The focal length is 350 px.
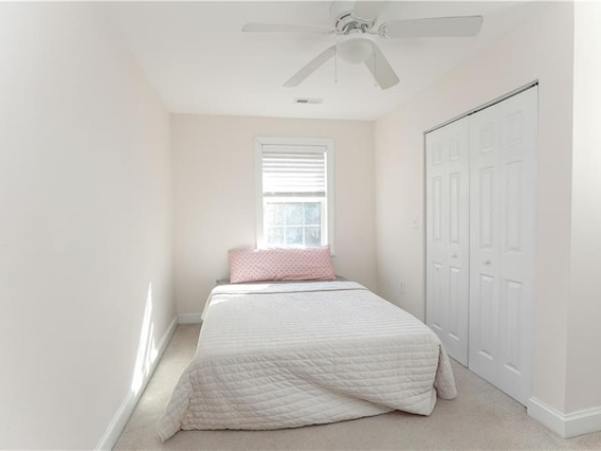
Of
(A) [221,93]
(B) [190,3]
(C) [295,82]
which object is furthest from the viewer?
(A) [221,93]

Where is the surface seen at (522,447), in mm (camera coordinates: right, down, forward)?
(1118, 1119, 1766)

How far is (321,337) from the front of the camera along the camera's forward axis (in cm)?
205

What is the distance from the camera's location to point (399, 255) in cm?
368

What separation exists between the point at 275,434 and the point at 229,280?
7.00 feet

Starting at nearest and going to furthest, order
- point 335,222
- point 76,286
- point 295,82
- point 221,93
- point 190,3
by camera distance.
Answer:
point 76,286, point 190,3, point 295,82, point 221,93, point 335,222

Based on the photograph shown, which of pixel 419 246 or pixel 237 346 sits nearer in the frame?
pixel 237 346

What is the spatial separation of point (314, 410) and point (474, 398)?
3.51 feet

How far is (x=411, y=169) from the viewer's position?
3.40 metres

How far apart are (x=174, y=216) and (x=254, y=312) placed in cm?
183

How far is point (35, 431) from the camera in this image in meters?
1.18

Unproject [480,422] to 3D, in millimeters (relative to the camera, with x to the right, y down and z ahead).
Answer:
(1015, 1111, 1970)

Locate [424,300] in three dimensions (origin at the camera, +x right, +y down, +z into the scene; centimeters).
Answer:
(116, 69, 326)

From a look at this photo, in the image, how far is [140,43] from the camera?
7.32 ft

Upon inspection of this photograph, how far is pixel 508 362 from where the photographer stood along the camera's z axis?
7.43 feet

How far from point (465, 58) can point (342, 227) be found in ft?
7.05

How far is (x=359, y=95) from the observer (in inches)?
128

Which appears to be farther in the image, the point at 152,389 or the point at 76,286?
the point at 152,389

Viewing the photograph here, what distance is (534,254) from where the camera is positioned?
203cm

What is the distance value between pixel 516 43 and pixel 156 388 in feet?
10.6

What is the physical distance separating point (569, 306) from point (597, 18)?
1479 mm

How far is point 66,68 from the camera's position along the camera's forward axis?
1.46 meters

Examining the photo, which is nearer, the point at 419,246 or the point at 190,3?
the point at 190,3
